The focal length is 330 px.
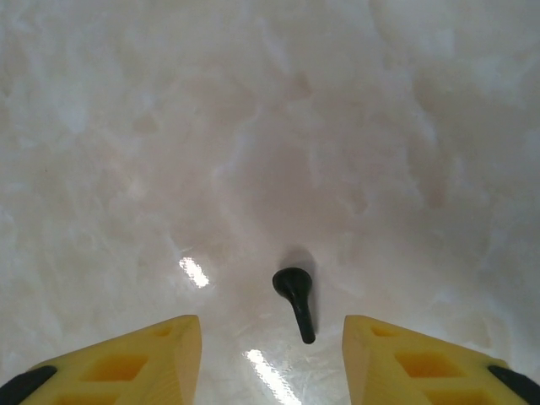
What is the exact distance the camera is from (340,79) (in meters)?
0.14

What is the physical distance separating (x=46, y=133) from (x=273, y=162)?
13.2 cm

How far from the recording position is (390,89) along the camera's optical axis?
0.13 meters

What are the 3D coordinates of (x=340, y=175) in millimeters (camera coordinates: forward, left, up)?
(139, -29, 13)

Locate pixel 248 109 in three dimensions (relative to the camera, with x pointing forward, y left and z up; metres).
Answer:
(0.151, 0.010, 0.044)

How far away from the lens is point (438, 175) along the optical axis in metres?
0.13

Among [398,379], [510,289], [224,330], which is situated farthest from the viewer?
[224,330]

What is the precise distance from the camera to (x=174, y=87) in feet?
0.53

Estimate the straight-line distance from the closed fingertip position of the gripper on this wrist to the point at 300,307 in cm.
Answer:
4.6

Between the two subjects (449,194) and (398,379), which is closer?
(398,379)

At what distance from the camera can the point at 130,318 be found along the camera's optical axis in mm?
168

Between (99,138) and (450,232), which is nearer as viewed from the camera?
(450,232)

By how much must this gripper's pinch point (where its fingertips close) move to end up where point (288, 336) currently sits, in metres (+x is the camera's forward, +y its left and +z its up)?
(0.052, -0.007, -0.022)

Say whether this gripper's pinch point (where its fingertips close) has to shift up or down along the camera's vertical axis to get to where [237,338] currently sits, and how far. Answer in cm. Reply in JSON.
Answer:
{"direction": "down", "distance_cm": 2.6}

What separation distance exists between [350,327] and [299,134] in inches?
3.39

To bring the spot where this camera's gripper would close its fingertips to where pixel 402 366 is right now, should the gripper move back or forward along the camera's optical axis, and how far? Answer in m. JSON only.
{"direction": "back", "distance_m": 0.024}

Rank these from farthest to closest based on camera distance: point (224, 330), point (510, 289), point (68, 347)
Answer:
1. point (68, 347)
2. point (224, 330)
3. point (510, 289)

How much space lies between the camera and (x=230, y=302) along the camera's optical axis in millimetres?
153

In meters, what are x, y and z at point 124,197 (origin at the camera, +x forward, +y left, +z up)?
(0.169, 0.074, 0.005)

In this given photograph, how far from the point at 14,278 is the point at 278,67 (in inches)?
7.40

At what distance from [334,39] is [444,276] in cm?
10.7

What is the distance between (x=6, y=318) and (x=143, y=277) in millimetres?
98

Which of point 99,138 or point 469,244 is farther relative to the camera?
point 99,138

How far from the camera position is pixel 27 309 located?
187 millimetres

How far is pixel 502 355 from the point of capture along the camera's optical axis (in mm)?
123

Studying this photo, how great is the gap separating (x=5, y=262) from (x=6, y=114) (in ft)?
0.28

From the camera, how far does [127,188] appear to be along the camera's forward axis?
6.62 inches
